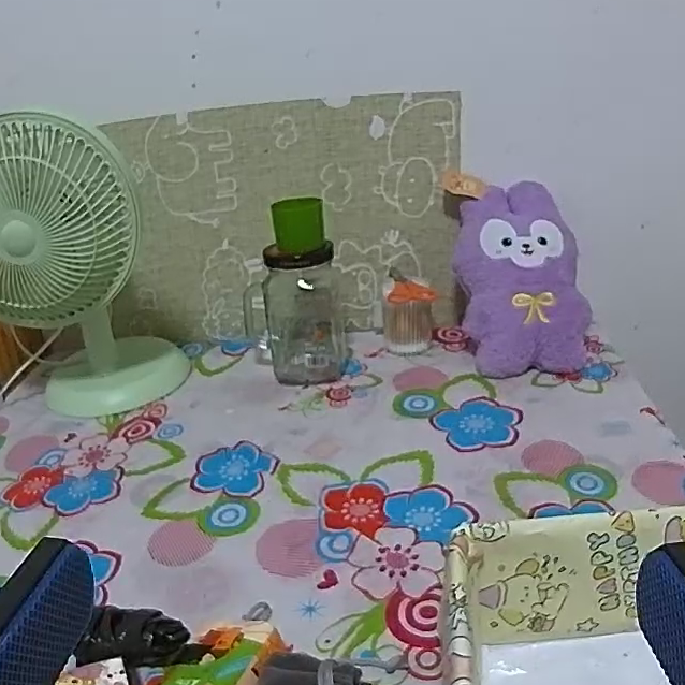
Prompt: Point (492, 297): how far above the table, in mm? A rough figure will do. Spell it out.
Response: Seventy-seven millimetres.

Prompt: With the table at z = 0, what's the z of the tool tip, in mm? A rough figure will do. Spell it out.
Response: Two hundred twenty-five millimetres.

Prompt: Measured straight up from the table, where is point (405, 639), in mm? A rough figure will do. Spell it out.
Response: Zero millimetres.

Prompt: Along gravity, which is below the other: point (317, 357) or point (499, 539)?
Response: Point (317, 357).

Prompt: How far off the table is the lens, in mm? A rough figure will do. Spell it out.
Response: Three hundred twelve millimetres.

